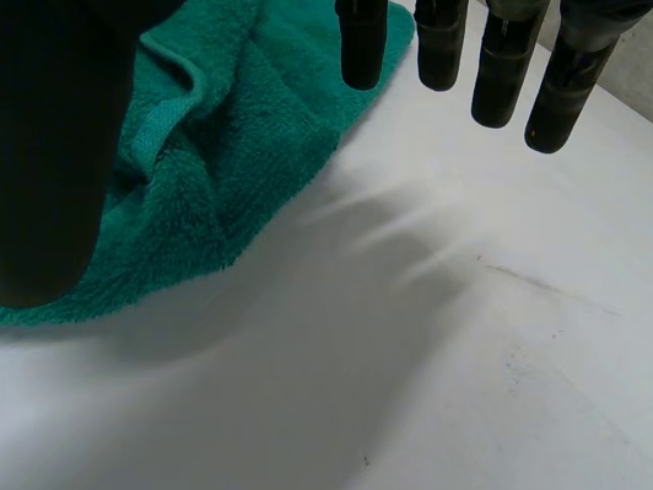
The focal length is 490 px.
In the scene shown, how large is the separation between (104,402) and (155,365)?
0.053 feet

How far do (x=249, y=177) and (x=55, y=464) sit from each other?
0.342 feet

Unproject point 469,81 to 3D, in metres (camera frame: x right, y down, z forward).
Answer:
(0.121, -0.138, 0.408)

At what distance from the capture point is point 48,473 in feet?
0.358

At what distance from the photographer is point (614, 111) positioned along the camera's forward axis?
1.814ft

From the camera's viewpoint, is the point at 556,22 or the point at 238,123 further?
the point at 556,22

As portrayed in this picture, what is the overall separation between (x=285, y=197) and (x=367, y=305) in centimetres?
5.2

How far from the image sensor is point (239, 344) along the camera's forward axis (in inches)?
5.91

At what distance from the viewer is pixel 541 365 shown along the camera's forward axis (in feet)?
0.644

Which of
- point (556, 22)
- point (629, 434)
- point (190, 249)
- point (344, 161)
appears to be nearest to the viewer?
point (190, 249)

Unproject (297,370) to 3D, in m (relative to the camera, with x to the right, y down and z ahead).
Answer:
(-0.009, 0.039, 0.151)

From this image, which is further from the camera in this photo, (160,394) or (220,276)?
(220,276)

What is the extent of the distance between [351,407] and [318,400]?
0.037ft

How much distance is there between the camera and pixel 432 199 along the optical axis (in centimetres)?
25.4

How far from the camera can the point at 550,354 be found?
0.665 feet

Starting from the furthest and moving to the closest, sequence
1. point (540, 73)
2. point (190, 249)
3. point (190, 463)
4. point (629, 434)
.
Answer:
point (540, 73) > point (629, 434) > point (190, 249) > point (190, 463)

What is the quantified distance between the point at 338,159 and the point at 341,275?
0.259ft

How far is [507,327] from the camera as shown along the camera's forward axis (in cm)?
20.5

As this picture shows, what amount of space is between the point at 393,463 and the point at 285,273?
2.93 inches

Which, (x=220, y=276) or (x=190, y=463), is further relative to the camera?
(x=220, y=276)

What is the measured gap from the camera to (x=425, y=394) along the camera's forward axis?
163mm

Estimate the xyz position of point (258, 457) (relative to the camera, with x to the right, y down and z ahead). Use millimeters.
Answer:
(-18, 57, 128)

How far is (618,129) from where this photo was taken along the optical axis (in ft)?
1.629
